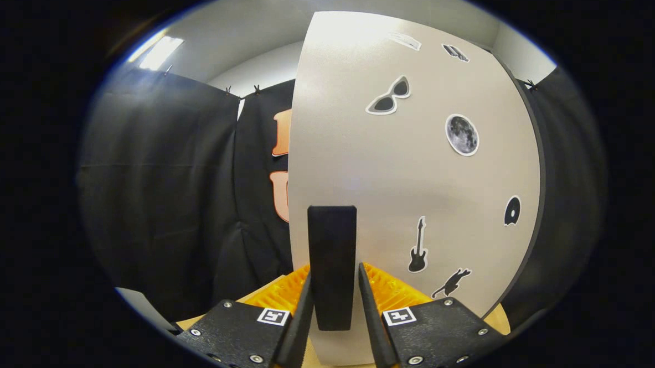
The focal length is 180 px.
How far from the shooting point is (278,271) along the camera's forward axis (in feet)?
3.221

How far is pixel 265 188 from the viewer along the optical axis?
983 millimetres

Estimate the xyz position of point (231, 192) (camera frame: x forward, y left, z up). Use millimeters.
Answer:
(996, 584, -53)

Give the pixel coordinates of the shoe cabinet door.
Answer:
[416,166]

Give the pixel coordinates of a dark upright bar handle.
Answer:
(332,243)

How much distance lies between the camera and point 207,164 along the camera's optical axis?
0.878m

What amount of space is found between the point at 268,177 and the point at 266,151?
0.170 meters

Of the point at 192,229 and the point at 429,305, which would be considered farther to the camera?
the point at 192,229

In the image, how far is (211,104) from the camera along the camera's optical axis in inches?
34.75

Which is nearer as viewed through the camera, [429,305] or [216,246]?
[429,305]

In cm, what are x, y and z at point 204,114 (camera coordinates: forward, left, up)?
(84.9, 76.1, 49.1)

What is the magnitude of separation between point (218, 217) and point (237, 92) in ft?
3.433

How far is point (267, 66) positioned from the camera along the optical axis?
113.9 cm

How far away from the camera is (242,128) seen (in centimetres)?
104.6

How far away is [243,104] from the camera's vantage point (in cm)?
109.0

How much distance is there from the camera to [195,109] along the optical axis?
2.586ft

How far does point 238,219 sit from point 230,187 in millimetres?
229

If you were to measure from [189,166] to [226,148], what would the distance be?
285 mm
